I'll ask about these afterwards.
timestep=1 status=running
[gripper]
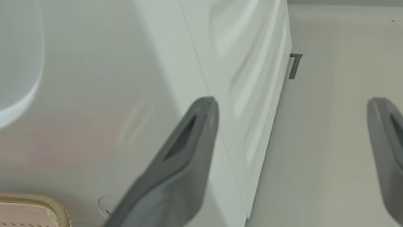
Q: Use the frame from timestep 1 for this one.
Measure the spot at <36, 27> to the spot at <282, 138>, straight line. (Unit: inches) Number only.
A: 17.3
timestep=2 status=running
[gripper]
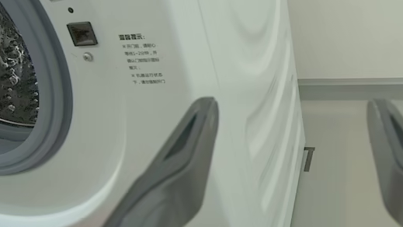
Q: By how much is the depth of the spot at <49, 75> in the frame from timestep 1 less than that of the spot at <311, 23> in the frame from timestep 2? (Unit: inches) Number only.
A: 21.8
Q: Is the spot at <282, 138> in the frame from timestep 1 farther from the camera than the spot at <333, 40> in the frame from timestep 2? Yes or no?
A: No.
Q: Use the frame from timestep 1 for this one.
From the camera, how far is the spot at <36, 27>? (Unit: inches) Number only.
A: 12.0
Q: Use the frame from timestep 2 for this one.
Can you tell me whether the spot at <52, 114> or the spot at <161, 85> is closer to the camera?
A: spot at <161, 85>
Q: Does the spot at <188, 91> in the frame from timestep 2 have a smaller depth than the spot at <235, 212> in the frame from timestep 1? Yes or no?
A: Yes.
